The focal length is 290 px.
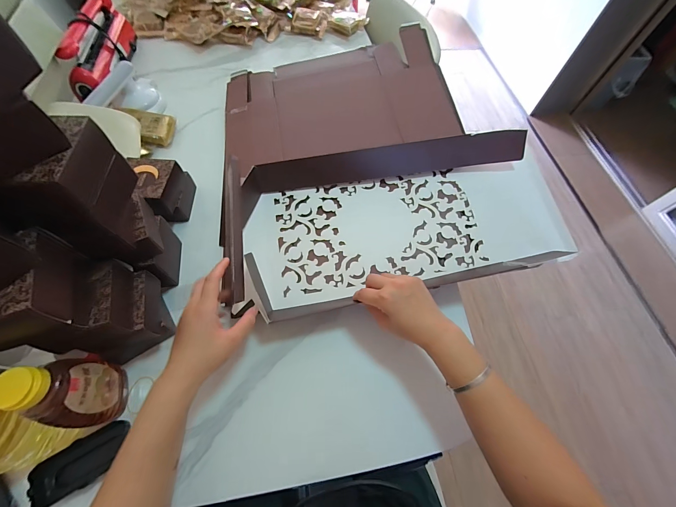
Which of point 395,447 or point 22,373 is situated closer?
point 22,373

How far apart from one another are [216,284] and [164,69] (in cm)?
72.8

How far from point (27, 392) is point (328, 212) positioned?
439 mm

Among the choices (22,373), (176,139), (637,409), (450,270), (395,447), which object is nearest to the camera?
(22,373)

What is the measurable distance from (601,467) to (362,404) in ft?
3.823

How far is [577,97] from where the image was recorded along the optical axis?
1.766 meters

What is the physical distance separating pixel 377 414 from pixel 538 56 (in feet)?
7.822

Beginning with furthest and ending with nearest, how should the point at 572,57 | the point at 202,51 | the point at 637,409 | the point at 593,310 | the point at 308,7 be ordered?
the point at 572,57 → the point at 593,310 → the point at 637,409 → the point at 308,7 → the point at 202,51

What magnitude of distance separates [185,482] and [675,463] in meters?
1.536

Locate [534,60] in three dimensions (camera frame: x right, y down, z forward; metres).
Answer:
(1.271, -1.250, 1.879)

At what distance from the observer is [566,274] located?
1336 millimetres

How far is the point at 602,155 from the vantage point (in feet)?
5.235

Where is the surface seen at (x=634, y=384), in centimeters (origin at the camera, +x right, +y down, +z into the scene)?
(112.8, 49.9, 110.5)

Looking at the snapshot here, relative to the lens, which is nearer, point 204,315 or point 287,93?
point 204,315

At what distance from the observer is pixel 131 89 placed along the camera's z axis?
0.659 metres

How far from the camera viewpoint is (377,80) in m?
0.680

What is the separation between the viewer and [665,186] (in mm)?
1466

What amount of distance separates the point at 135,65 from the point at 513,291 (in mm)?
1548

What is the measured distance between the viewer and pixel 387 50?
702mm

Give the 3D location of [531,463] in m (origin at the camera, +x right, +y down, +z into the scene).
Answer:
(0.195, 0.212, 0.293)

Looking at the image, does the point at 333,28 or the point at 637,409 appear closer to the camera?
the point at 333,28

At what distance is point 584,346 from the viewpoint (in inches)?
46.06

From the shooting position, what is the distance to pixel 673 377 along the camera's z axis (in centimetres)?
112.6
